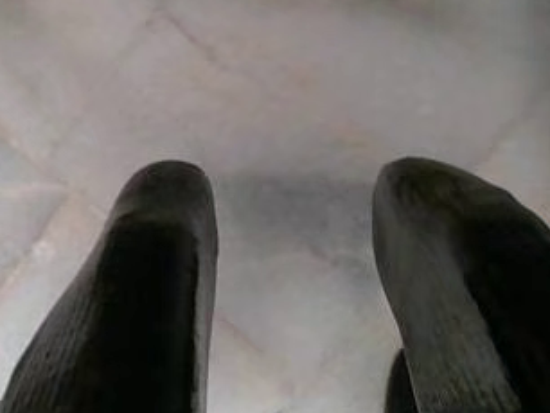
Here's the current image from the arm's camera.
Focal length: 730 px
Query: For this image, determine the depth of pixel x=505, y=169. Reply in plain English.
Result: It's about 64.6 centimetres away.
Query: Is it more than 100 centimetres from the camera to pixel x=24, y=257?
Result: no
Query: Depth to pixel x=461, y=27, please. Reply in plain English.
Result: Depth: 65.7 centimetres.
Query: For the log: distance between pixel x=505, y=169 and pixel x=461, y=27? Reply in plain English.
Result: Somewhere around 13.3 centimetres.
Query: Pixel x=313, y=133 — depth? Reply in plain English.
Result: I'd say 66.7 centimetres.
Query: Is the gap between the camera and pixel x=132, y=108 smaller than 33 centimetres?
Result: no
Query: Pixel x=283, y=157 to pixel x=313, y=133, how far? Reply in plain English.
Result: I'd say 3.5 centimetres.
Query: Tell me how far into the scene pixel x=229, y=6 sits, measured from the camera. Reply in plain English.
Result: Pixel x=229, y=6 sits about 68.3 centimetres away.
